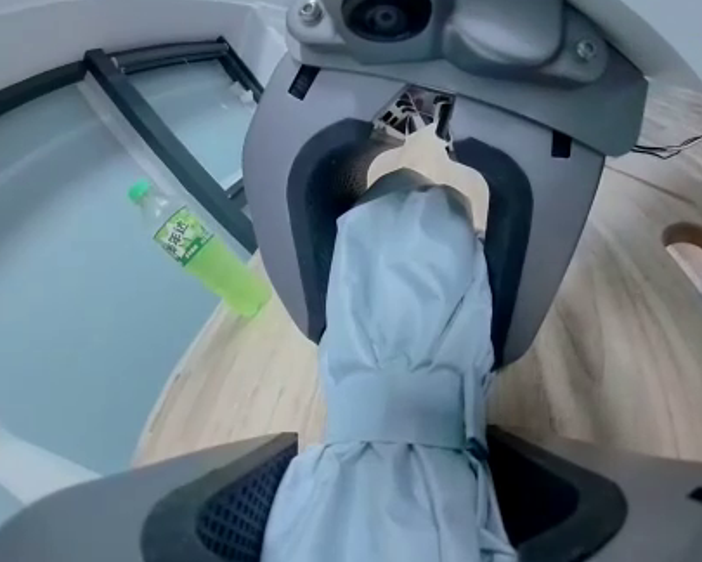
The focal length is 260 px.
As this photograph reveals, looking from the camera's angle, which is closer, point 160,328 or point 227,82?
point 160,328

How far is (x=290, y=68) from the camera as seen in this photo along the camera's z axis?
7.7 centimetres

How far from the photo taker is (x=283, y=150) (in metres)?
0.09

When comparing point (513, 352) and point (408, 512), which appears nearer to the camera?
point (408, 512)

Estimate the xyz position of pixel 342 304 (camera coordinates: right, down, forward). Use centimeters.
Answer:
(-0.4, 1.0, 11.1)

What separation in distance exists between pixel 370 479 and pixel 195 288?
1041mm

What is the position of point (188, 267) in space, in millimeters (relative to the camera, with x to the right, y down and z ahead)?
(-220, -19, 328)

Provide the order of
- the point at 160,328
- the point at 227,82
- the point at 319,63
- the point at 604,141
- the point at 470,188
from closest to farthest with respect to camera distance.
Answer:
the point at 604,141 < the point at 319,63 < the point at 470,188 < the point at 160,328 < the point at 227,82

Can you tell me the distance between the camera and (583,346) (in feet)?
0.30

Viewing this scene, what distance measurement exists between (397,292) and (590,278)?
11.4cm

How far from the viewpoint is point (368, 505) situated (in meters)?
0.07

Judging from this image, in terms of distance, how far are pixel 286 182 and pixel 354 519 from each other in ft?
0.39

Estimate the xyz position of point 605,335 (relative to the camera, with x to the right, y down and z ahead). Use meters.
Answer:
(0.120, 0.025, 0.087)

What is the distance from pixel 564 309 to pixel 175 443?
447 mm

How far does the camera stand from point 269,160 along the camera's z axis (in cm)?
9.1

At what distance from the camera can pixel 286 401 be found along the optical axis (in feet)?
0.67

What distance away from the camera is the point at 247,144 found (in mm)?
93

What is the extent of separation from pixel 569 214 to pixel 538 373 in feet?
0.26

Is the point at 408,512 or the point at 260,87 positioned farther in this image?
the point at 260,87

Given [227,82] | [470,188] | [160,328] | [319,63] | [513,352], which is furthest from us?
[227,82]

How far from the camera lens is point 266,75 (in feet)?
4.54

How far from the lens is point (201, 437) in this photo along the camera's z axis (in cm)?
25.3

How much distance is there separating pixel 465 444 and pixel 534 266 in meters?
0.07
